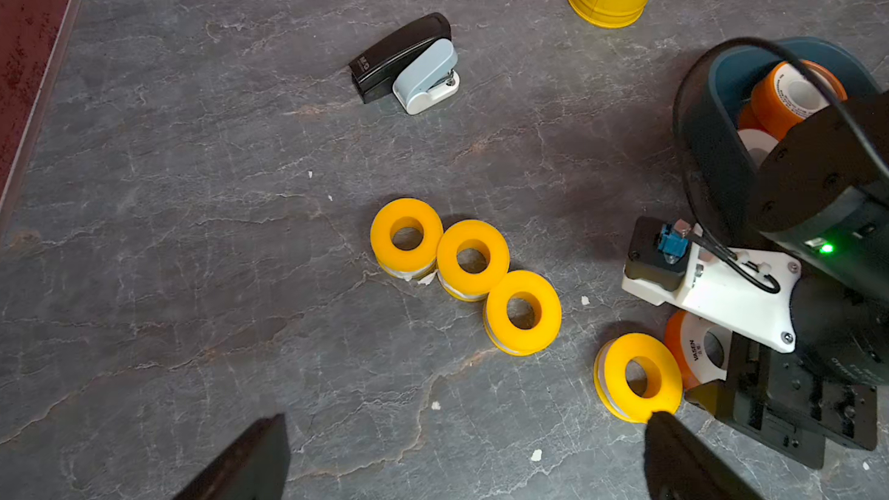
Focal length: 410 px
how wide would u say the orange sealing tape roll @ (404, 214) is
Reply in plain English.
The orange sealing tape roll @ (404, 214) is approximately 54 millimetres in width.

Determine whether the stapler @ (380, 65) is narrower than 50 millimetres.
No.

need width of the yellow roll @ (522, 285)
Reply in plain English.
The yellow roll @ (522, 285) is approximately 59 millimetres in width.

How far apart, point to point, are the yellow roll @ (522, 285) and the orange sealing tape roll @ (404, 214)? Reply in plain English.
Measured point to point, the yellow roll @ (522, 285) and the orange sealing tape roll @ (404, 214) are 107 millimetres apart.

